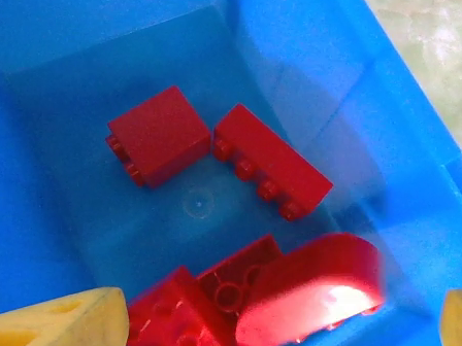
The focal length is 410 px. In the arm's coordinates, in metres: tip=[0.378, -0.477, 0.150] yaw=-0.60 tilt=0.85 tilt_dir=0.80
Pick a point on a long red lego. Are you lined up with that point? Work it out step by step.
Long red lego: at (180, 340)
Where the gripper would land if lowered vertically: (246, 287)
Offset right in the picture ≈ -0.025 m
Offset up in the picture ≈ -0.020 m
Picture right, in the arm's axes = (cos(yaw), sin(yaw)) = (cos(-0.60), sin(-0.60)) = (0.825, -0.565)
Picture up, in the arm's axes = (-sin(yaw), cos(yaw)) = (0.565, 0.825)
Move = offset right × picture right + offset up × picture up = -0.025 × (0.825, -0.565) + (-0.020) × (0.565, 0.825) = (-0.032, -0.002) m
Target = tip + move = (0.378, -0.477) + (-0.032, -0.002) = (0.346, -0.479) m
Length of the move = √((-0.032)² + (-0.002)²) = 0.032 m
Lined up (within 0.02 m)? 0.032 ≥ 0.02, so no
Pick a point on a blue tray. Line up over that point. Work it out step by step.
Blue tray: at (94, 10)
Where the gripper would land if lowered vertically: (246, 287)
Offset right in the picture ≈ -0.085 m
Offset up in the picture ≈ 0.136 m
Picture right, in the arm's axes = (cos(yaw), sin(yaw)) = (cos(-0.60), sin(-0.60)) = (0.825, -0.565)
Picture up, in the arm's axes = (-sin(yaw), cos(yaw)) = (0.565, 0.825)
Move = offset right × picture right + offset up × picture up = -0.085 × (0.825, -0.565) + 0.136 × (0.565, 0.825) = (0.007, 0.160) m
Target = tip + move = (0.378, -0.477) + (0.007, 0.160) = (0.385, -0.317) m
Length of the move = √(0.007² + 0.160²) = 0.160 m
Lined up before moving (within 0.02 m)? 0.160 ≥ 0.02, so no
